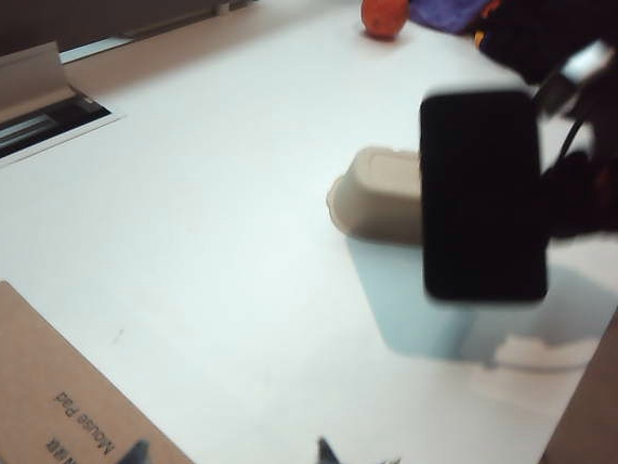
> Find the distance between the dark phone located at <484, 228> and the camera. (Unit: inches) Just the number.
13.6
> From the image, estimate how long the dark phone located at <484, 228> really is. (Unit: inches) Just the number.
6.0
